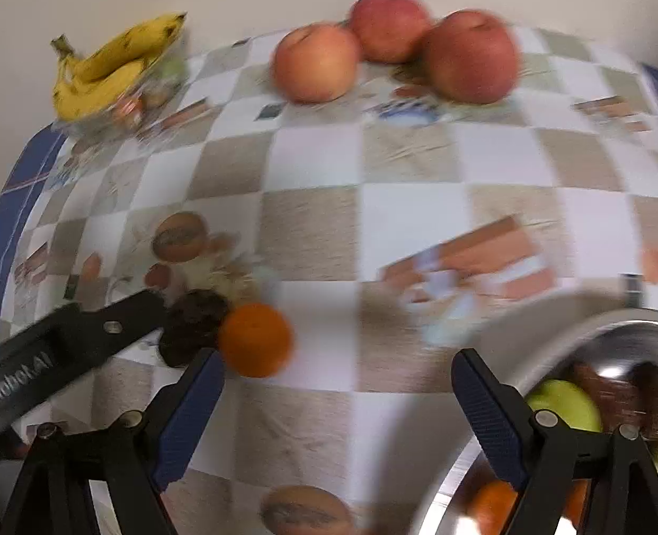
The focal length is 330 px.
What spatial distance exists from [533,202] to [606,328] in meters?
0.090

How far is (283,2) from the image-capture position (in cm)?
27.6

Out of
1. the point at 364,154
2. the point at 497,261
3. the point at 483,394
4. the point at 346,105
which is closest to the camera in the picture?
the point at 483,394

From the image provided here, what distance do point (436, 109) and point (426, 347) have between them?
17.4cm

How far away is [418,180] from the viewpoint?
192 mm

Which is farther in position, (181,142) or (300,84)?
(181,142)

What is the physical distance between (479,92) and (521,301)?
152 mm

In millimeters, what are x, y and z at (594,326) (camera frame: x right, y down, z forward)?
(127, 29, 116)

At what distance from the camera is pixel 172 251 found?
0.216 m

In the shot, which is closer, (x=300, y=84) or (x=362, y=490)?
(x=362, y=490)

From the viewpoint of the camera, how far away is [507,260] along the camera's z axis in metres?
0.164

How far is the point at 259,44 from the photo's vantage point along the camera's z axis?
0.310 m

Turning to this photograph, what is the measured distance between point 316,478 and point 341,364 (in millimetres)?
65

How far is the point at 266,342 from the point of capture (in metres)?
0.151

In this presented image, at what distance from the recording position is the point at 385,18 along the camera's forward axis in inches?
8.23

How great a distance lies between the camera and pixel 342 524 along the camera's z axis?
0.133 m

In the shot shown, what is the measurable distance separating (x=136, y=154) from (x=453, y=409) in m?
0.341

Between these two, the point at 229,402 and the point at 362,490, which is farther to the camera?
the point at 229,402

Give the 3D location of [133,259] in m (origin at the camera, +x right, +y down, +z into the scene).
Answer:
(-0.154, -0.006, 0.222)

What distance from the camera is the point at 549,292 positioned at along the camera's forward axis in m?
0.153

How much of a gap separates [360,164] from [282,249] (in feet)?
0.247

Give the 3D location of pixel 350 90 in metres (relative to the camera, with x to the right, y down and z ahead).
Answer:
(0.018, -0.149, 0.246)

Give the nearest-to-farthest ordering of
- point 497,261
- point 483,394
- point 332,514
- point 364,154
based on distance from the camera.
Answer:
point 483,394
point 332,514
point 497,261
point 364,154
